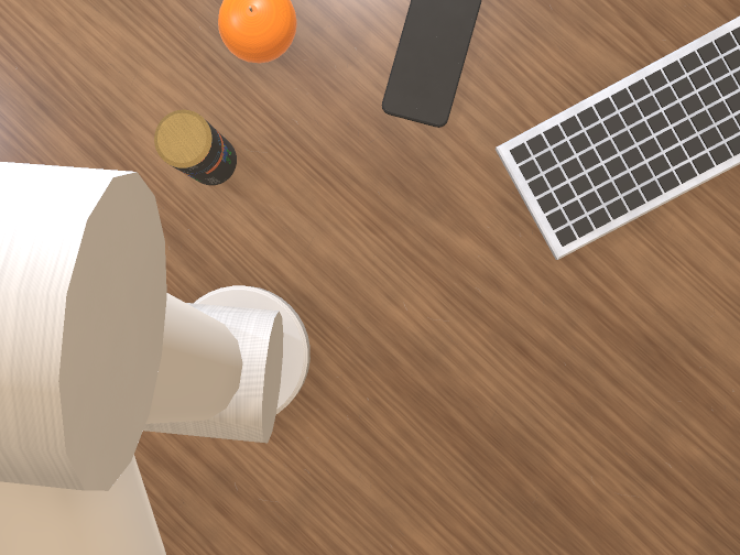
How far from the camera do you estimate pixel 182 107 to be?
885 mm

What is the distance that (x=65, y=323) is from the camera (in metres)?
0.229

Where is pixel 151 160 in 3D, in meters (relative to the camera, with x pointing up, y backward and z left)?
(0.125, -0.885, 0.233)

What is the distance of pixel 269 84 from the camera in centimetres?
88.3

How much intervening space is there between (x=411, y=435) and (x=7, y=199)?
2.205ft

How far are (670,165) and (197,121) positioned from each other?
0.468m

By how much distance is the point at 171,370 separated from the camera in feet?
1.386

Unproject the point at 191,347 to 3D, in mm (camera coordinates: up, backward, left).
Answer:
(-38, -458, 98)

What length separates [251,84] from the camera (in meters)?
0.883

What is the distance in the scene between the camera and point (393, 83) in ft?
2.860

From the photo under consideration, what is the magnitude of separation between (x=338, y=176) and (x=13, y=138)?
0.355 metres

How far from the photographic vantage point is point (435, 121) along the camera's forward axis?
0.870 m

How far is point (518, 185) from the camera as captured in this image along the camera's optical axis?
86.2cm

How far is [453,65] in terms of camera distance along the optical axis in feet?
2.856

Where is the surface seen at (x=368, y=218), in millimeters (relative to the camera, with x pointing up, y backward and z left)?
(61, -878, 2)

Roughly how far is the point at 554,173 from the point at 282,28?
0.307 metres

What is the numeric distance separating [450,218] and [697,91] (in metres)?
0.273
